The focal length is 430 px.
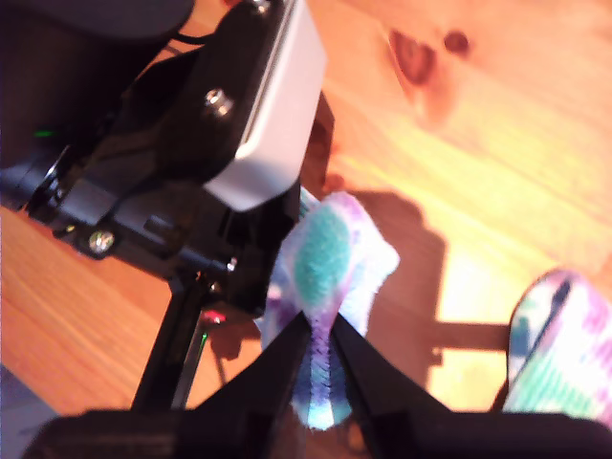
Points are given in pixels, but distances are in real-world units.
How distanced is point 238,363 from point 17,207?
0.511 feet

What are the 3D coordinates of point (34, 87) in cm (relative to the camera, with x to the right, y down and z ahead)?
(-6.4, -3.3, 10.1)

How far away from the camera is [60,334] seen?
0.290m

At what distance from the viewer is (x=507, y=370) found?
237 mm

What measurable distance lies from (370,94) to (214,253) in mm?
155

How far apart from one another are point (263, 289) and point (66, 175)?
84 millimetres

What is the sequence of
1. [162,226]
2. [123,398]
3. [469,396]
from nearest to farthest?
[162,226]
[469,396]
[123,398]

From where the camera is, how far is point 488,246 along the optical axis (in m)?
0.247

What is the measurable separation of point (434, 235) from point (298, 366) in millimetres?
175

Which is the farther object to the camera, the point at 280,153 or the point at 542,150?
the point at 542,150

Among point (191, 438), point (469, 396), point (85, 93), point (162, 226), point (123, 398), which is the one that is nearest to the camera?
point (191, 438)

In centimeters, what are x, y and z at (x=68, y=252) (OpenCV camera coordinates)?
(-16.4, 1.6, 29.6)

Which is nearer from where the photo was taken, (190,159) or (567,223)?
(190,159)

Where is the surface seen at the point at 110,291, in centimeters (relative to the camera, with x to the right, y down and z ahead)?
(-13.2, 4.1, 28.7)

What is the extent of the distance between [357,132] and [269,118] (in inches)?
6.46

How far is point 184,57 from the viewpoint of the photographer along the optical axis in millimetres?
137

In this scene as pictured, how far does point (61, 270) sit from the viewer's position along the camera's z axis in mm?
296

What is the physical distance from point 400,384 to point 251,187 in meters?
0.066

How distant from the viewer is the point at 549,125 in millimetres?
248

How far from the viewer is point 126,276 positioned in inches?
11.27

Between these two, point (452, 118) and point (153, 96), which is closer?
point (153, 96)

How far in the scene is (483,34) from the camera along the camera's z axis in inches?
10.24

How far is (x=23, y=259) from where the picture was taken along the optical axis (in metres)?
0.302
